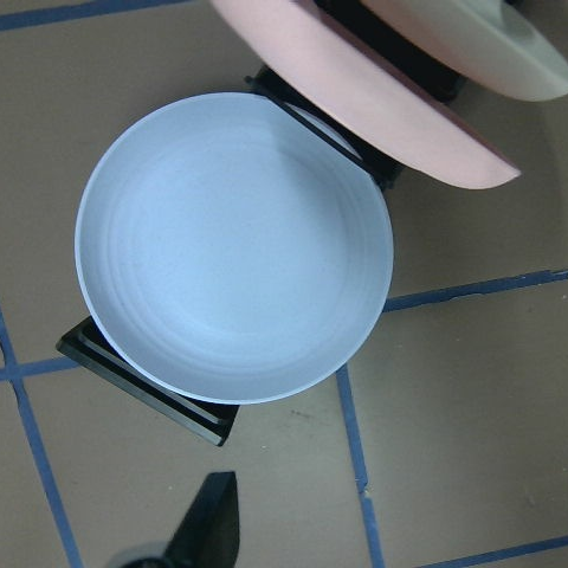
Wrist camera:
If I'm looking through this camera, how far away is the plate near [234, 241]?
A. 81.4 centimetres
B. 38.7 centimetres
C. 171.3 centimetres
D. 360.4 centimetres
B. 38.7 centimetres
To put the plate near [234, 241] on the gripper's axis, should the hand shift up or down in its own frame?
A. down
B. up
B. up
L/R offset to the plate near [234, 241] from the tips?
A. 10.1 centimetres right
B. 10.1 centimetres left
B. 10.1 centimetres left
